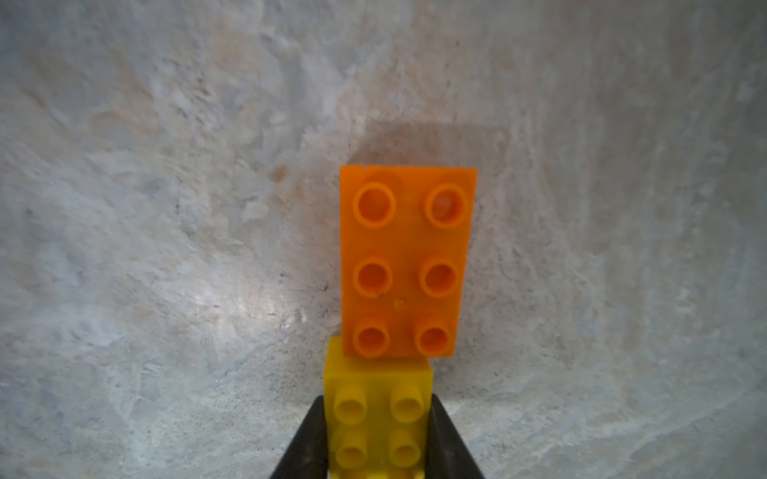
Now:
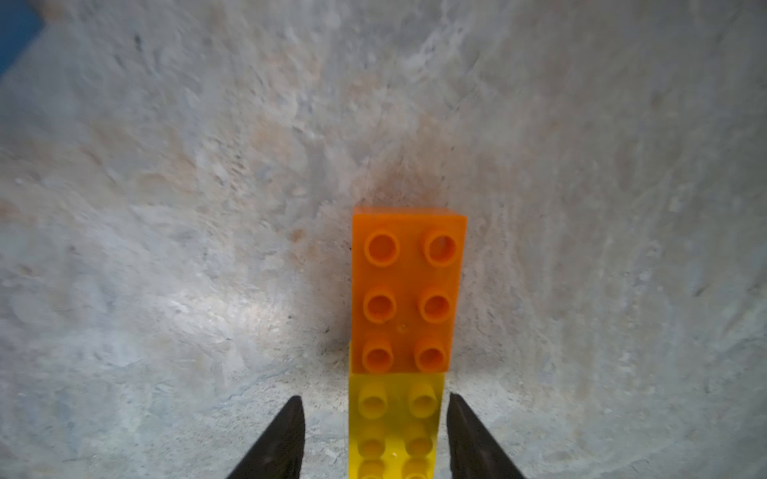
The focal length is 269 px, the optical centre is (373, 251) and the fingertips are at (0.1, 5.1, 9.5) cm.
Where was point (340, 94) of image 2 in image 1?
out of view
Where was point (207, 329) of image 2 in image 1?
[191, 296]
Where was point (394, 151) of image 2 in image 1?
[386, 53]
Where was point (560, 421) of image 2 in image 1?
[605, 377]
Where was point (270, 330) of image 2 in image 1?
[261, 292]
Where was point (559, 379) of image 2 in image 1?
[602, 327]
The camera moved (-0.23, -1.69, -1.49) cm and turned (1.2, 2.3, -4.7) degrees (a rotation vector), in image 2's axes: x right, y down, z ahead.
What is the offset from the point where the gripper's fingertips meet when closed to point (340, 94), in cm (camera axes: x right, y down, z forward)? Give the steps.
Match in image 1: out of view, so can't triangulate
Depth ≈ 8.3 cm
Right of the camera ≈ -1.0 cm
Down from the camera ≈ -4.6 cm
Offset = (right, down, depth) - fingertips = (-1.0, -4.6, 8.3) - (0.1, 5.1, 9.5) = (-1.1, -9.7, -1.2) cm
Would closing now pinch that exact spot? no
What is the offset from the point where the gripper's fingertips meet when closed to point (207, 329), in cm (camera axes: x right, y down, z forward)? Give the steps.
Match in image 1: (191, 296)
Lens distortion: small
With the camera's turn undone = (191, 296) rotated by (-1.2, -2.3, 4.7) degrees = (171, 287)
Parallax in y = 287 - 329 = -42 px
Pixels from centre = 287 - 251 = 36 px
Depth = (focal length * move down - pixels from centre * move ahead) / parallax = (269 * (-1.69) - 36 * (-1.49)) / (-42) = (-454.61 - (-53.64)) / (-42) = -400.97 / (-42) = 9.5 cm
Right of the camera ≈ -5.9 cm
Down from the camera ≈ 2.6 cm
Offset = (right, down, depth) - fingertips = (-5.9, 2.6, 9.5) - (0.1, 5.1, 9.5) = (-6.0, -2.5, 0.0) cm
Would closing now pinch that exact spot? no
